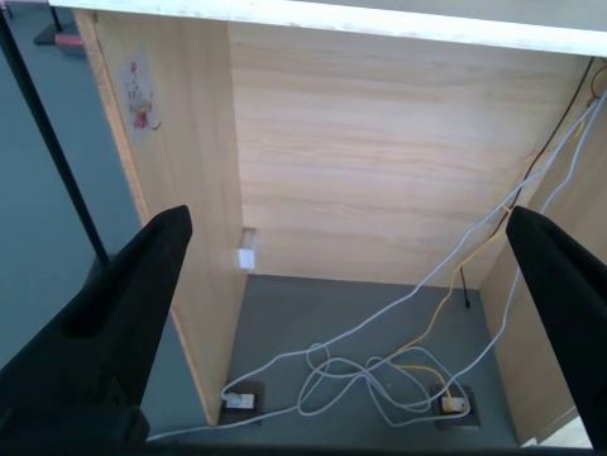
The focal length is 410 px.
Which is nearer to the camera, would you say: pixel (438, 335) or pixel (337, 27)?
pixel (337, 27)

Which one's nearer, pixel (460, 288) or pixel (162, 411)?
pixel (162, 411)

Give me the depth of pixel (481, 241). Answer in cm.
115.9 centimeters

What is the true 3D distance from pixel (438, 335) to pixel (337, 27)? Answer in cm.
106.6 centimeters

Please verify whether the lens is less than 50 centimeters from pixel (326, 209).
no

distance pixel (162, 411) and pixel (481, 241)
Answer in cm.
93.8 centimeters

